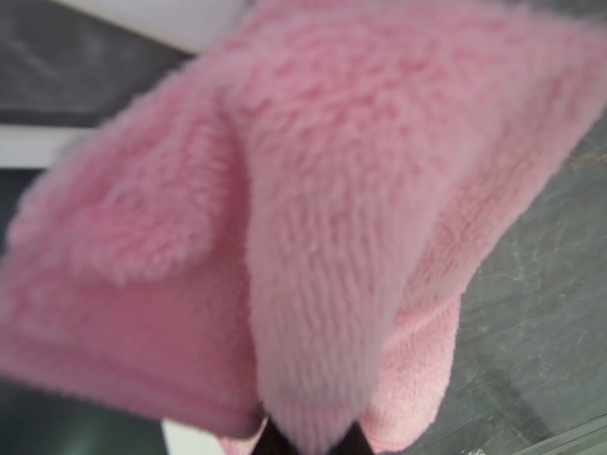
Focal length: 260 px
What's the camera depth reading for the surface at [568, 388]?
18.8 cm

Would you say the surface at [480, 399] or the surface at [285, 432] is farther from the camera?
the surface at [480, 399]

What is the depth value of the surface at [583, 413]?
21.8 cm

I'm wondering how far the surface at [285, 432] is from the surface at [588, 329].
20.5 cm

From the camera's point of view, is the surface at [551, 240] more than 9 cm away?
yes

nearer the camera? the surface at [596, 199] or the surface at [588, 329]
the surface at [596, 199]

Distance between the surface at [583, 413] and the surface at [480, 399] please
14.5 cm

